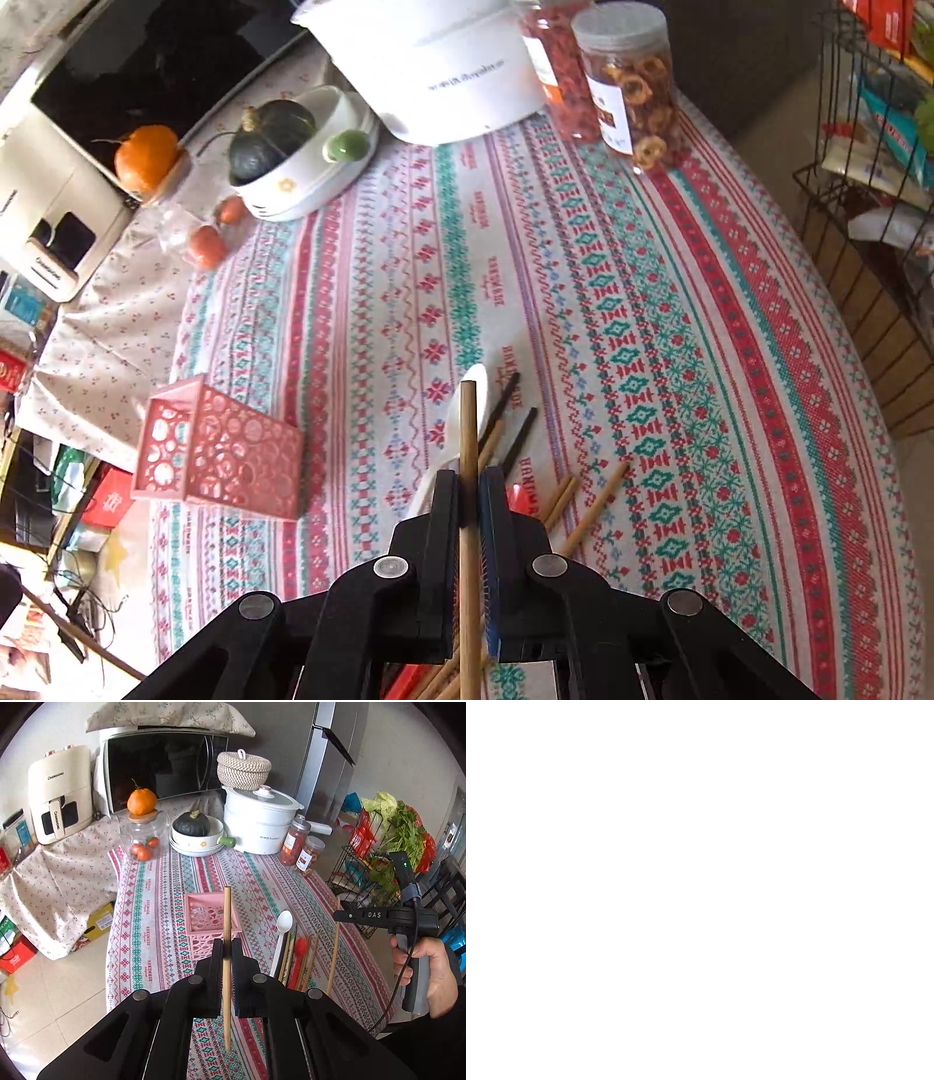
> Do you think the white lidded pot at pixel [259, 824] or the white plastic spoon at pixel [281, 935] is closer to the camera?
The white plastic spoon, by the look of it.
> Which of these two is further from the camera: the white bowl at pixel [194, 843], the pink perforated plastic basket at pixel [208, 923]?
I think the white bowl.
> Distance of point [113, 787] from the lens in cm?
Close to 36.3 cm.
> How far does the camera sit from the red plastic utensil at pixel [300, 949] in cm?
Estimated at 34.0 cm.
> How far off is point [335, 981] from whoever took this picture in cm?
I'd estimate 29.4 cm.
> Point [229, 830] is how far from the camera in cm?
Point [229, 830] sits about 53.3 cm away.
